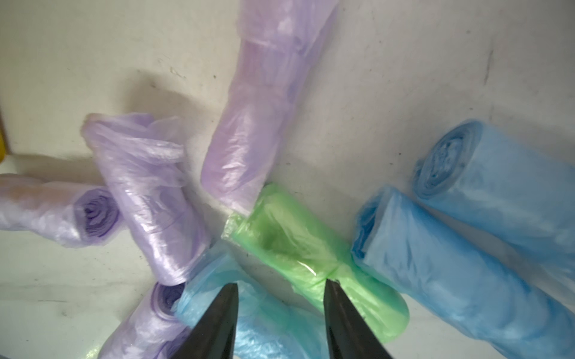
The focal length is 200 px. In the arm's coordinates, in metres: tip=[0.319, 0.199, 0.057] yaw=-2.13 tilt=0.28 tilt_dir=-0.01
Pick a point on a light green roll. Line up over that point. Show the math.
Light green roll: pixel (282, 233)
Spot straight below the gripper: (287, 268)
Offset right in the picture ≈ -0.003 m
Offset up in the picture ≈ 0.018 m
Picture right, in the arm's axes = (cos(yaw), sin(yaw)) = (cos(-2.13), sin(-2.13)) = (-0.531, -0.848)
Picture up, in the arm's axes = (-sin(yaw), cos(yaw)) = (0.848, -0.531)
Move = offset right * picture right + offset up * picture up = -0.003 * (-0.531, -0.848) + 0.018 * (0.848, -0.531) = (0.017, -0.007) m
Goal = tip + move = (0.319, 0.199) + (0.017, -0.007) = (0.336, 0.192) m
Distance to move = sqrt(0.017^2 + (-0.007)^2) = 0.018 m
Lined up before moving (within 0.02 m)? 0.018 < 0.02, so yes
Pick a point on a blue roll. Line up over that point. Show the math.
Blue roll: pixel (408, 249)
Spot straight below the gripper: (287, 268)
Offset right in the picture ≈ 0.058 m
Offset up in the picture ≈ 0.021 m
Picture right, in the arm's axes = (cos(yaw), sin(yaw)) = (cos(-2.13), sin(-2.13)) = (-0.531, -0.848)
Picture up, in the arm's axes = (-sin(yaw), cos(yaw)) = (0.848, -0.531)
Move = offset right * picture right + offset up * picture up = 0.058 * (-0.531, -0.848) + 0.021 * (0.848, -0.531) = (-0.013, -0.060) m
Goal = tip + move = (0.319, 0.199) + (-0.013, -0.060) = (0.306, 0.139) m
Distance to move = sqrt((-0.013)^2 + (-0.060)^2) = 0.061 m
Lined up before moving (within 0.02 m)? 0.061 >= 0.02, so no
